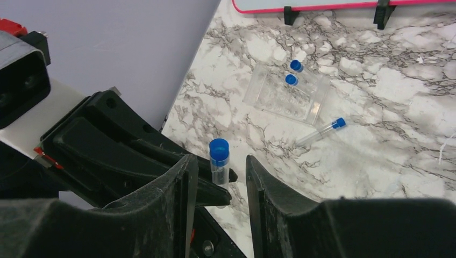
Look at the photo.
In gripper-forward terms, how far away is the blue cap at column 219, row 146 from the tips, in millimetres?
7
